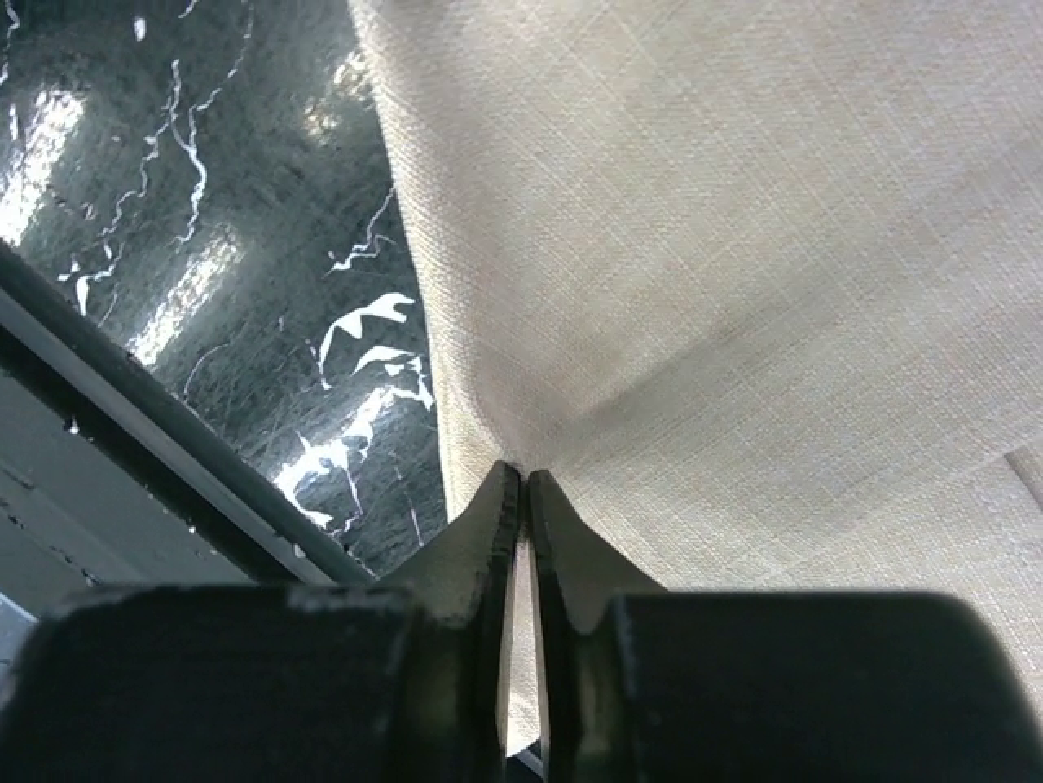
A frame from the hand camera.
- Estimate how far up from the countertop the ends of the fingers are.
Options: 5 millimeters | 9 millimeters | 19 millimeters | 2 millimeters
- 19 millimeters
